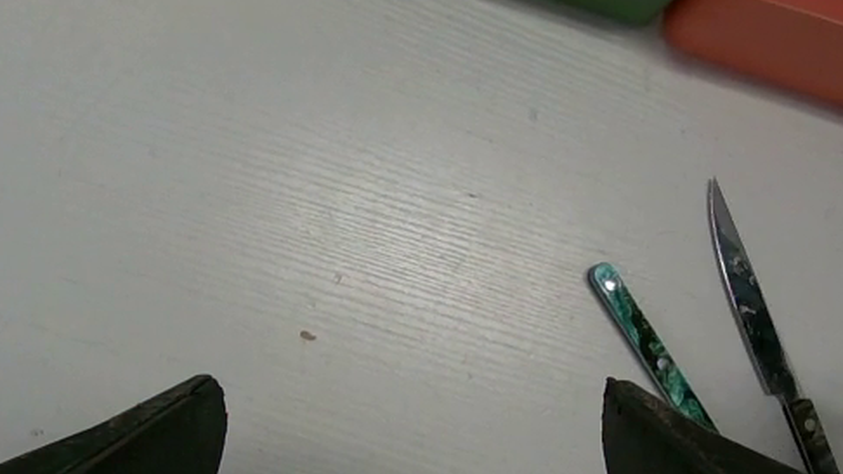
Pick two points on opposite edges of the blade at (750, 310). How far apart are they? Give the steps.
Actual span ≈ 10.6 cm
Opposite edges: (709, 202), (784, 399)
Span in pixels = √((784 − 709)² + (399 − 202)²) = 211 px
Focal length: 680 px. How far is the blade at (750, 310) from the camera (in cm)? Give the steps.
Depth = focal length × actual span / span in pixels = 680 × 10.6 / 211 = 34.2 cm
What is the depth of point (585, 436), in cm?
32.6
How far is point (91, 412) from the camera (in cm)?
29.1
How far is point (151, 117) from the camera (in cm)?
30.4
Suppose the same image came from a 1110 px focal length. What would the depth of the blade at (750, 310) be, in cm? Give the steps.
Depth = focal length × actual span / span in pixels = 1110 × 10.6 / 211 = 55.8 cm
